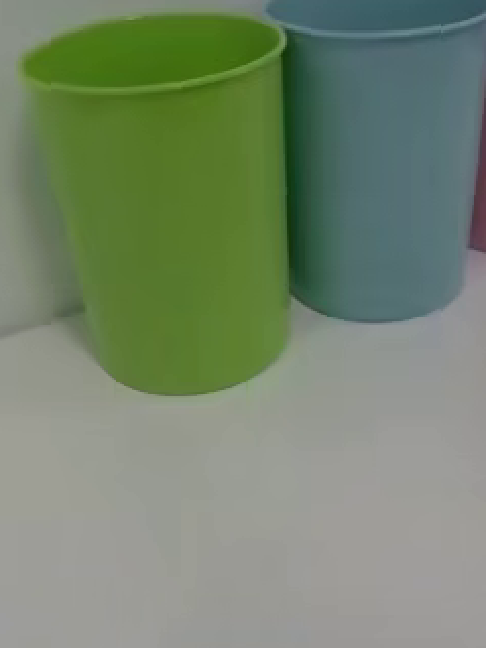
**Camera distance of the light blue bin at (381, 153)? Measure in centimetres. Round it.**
54

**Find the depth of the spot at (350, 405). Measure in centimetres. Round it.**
54

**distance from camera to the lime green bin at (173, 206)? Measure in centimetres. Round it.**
48

